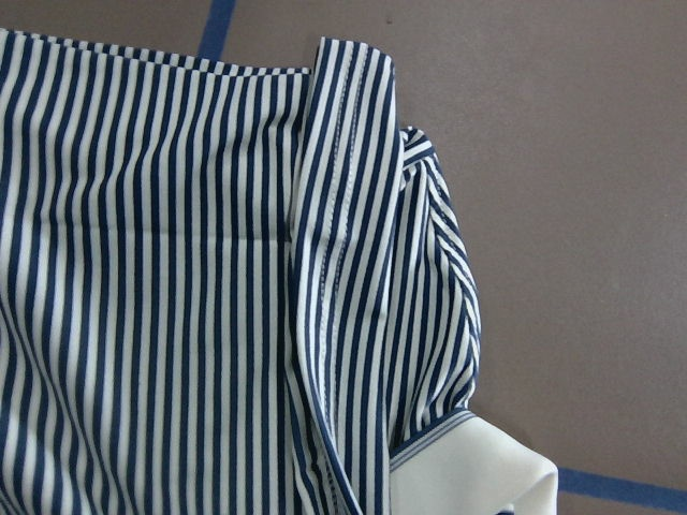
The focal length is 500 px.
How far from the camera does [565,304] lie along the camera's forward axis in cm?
23.2

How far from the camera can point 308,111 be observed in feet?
0.705

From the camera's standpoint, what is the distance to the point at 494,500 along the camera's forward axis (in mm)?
192

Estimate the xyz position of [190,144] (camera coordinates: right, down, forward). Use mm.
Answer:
(-64, -46, 205)

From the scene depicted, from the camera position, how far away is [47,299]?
0.188 m

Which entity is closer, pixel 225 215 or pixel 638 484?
pixel 225 215

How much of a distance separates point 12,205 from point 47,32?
0.076 m

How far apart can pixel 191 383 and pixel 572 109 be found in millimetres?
219

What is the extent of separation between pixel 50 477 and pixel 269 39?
0.199m

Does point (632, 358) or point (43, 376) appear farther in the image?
point (632, 358)

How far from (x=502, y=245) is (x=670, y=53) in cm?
14.6

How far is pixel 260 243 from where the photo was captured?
0.676 feet

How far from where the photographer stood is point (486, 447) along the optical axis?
197 mm

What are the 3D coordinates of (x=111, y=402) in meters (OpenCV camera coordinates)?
(-0.089, 0.056, 0.188)

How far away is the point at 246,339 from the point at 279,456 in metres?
0.048

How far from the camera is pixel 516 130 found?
0.240 metres

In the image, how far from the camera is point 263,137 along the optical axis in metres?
0.211

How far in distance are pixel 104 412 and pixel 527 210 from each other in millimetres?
200

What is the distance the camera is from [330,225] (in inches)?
8.19

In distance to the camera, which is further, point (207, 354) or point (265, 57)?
point (265, 57)

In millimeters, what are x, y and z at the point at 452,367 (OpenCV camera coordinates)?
(44, 46, 204)
